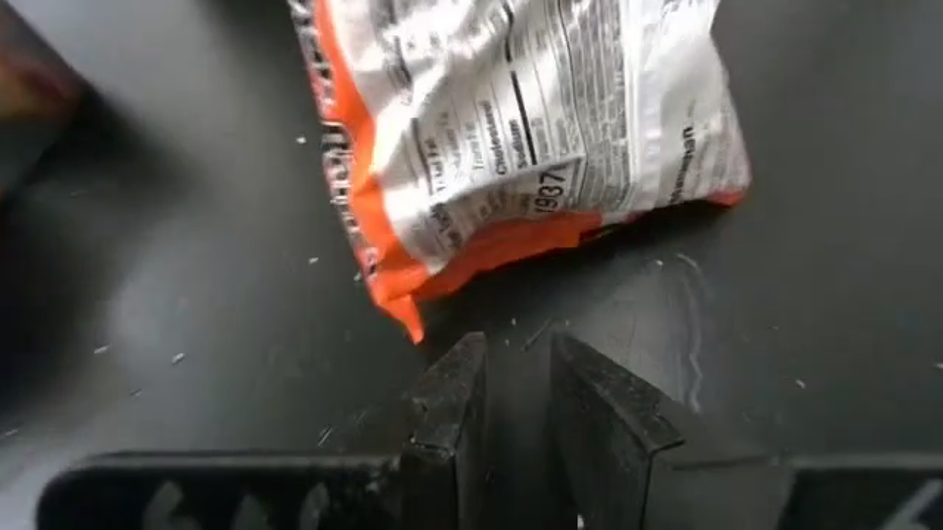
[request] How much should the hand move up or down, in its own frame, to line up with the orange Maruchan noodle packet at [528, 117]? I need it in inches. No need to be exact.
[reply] Approximately 2 inches up.
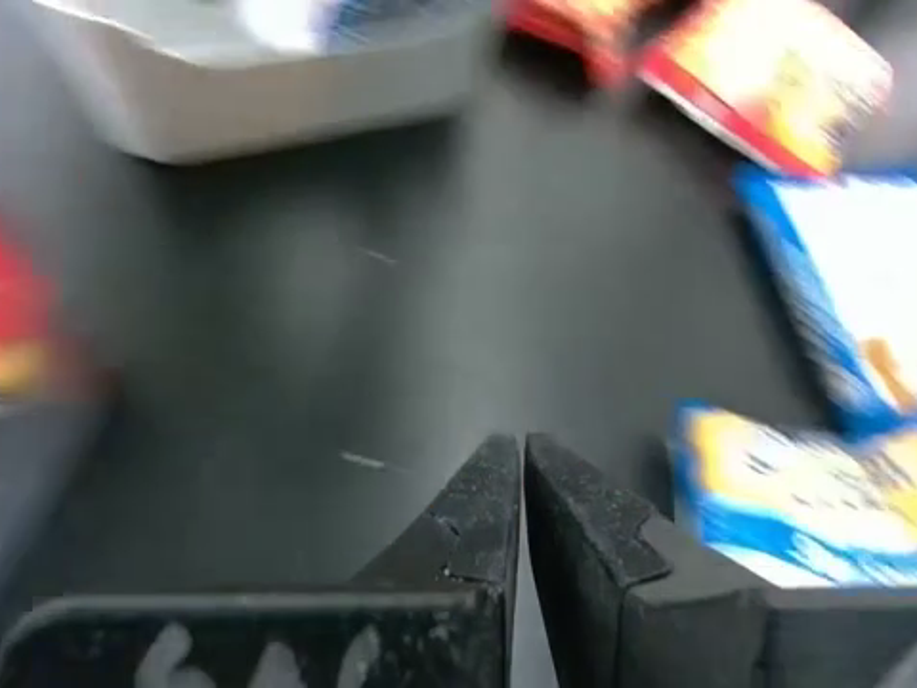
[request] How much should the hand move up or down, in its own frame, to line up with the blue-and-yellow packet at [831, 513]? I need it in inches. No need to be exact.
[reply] Approximately 3 inches down.
